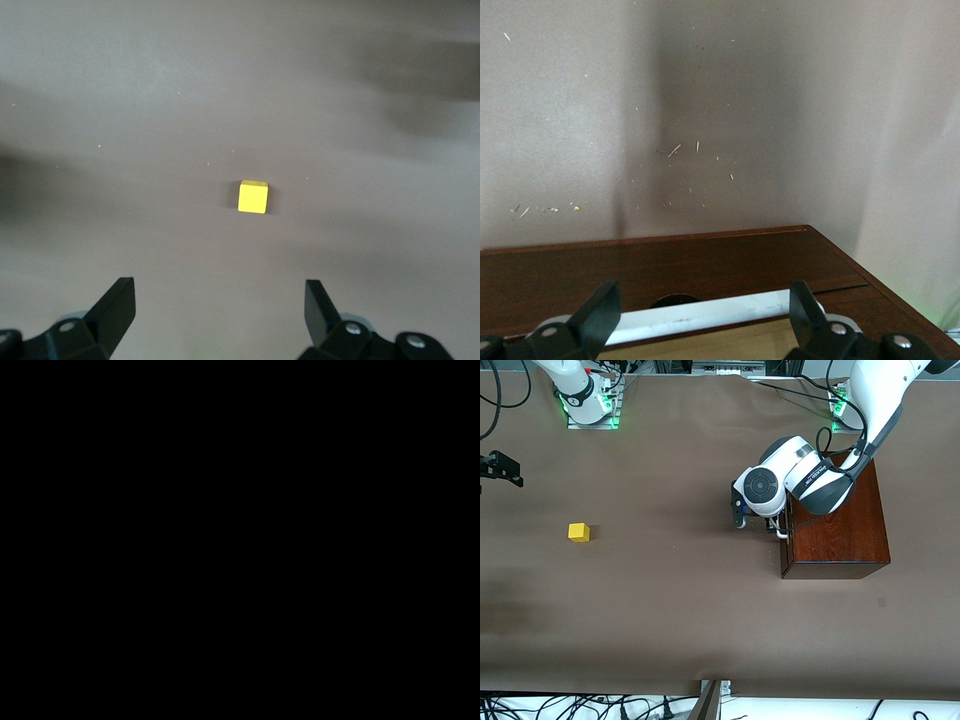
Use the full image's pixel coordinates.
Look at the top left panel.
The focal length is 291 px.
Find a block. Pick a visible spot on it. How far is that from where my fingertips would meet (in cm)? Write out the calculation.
Where the fingertips would meet: at (222, 286), depth ≈ 16.4 cm
Block: at (252, 196), depth ≈ 52.5 cm
Forward = object depth − fingertip depth = 52.5 − 16.4 = 36.1 cm
Right of the fingertips ≈ 3.0 cm
Down from the fingertips ≈ -3.3 cm
Straight-line distance = √(forward² + right² + down²) = √(36.1² + 3.0² + (-3.3)²) = 36.4 cm
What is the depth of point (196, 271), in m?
0.606
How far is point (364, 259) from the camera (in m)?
0.575
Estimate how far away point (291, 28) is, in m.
0.508
